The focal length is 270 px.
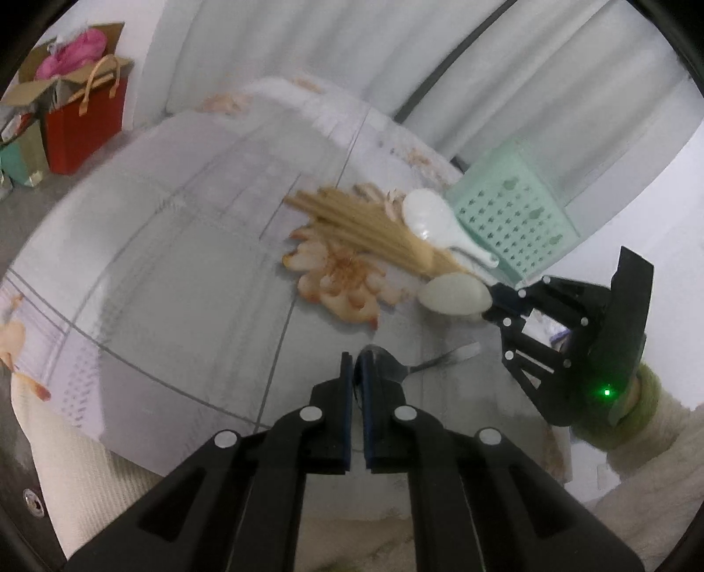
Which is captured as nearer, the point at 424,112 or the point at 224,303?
the point at 224,303

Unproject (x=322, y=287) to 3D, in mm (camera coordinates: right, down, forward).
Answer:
(-19, -6, 170)

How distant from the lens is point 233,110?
0.22 metres

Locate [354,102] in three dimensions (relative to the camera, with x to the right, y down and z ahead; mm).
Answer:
(5, -421, 475)

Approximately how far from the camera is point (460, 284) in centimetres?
20.8

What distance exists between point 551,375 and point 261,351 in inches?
8.24

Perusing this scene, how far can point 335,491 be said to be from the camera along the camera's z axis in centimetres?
10.7

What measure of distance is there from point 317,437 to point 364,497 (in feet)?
0.24

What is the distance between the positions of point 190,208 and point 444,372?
21.0cm

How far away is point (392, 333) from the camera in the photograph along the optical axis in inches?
7.23

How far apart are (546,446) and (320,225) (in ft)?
1.14

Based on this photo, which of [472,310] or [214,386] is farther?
[472,310]

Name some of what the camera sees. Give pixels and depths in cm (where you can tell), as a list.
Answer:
- red paper bag (84, 123)
- metal spoon (387, 368): 14.7 cm

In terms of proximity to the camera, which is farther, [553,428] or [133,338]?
[553,428]

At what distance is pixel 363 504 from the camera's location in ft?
0.36

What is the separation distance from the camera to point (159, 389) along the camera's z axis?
8.8cm

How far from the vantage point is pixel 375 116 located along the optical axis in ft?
1.58

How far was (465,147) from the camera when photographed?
1.09 m
